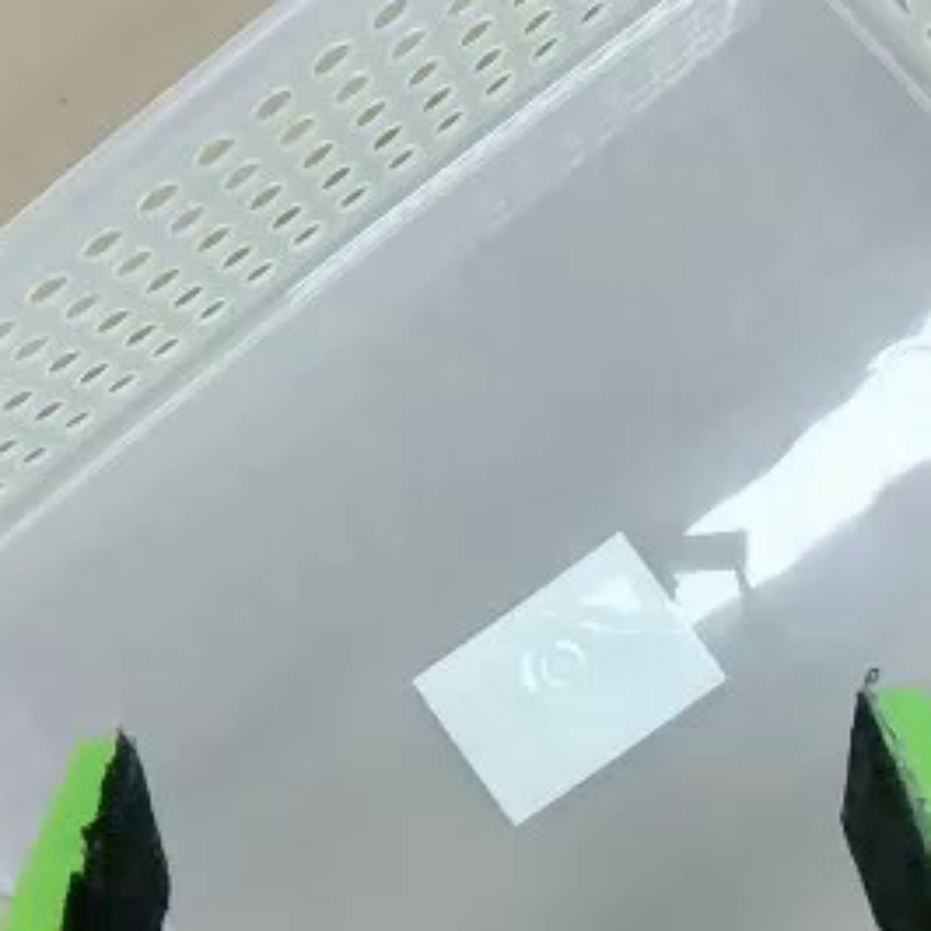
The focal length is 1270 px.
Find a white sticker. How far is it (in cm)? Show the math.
Pixel: (565, 705)
Edges: (462, 757), (672, 606)
Apparent size = √((672 - 462)² + (757 - 606)²) = 259 px
Physical size ≈ 5.0 cm
Distance from the camera = focal length · physical size / apparent size = 1270 · 5.0 / 259 = 24.5 cm
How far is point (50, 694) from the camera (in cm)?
25.3
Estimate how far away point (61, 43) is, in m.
0.272
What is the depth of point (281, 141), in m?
0.214
